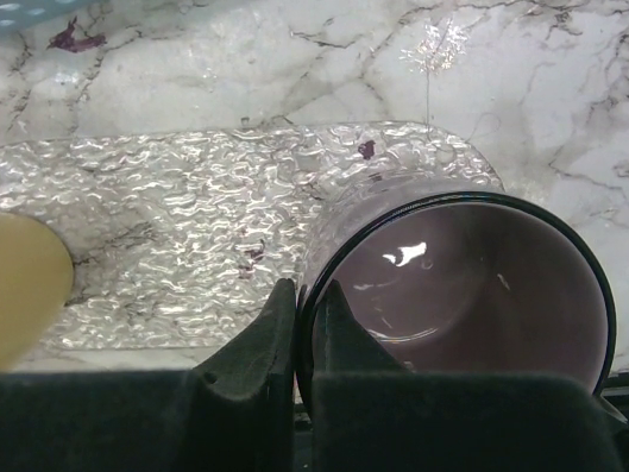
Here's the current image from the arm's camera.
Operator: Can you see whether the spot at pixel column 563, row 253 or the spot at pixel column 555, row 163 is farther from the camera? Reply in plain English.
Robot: For the spot at pixel column 563, row 253 versus the spot at pixel column 555, row 163, the deeper object is the spot at pixel column 555, row 163.
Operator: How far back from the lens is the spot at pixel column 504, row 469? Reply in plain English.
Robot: The spot at pixel column 504, row 469 lies at roughly 2.9 centimetres from the camera.
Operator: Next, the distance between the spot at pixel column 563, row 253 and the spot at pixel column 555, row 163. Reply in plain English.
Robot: A string stretched from the spot at pixel column 563, row 253 to the spot at pixel column 555, row 163 would measure 11.0 centimetres.
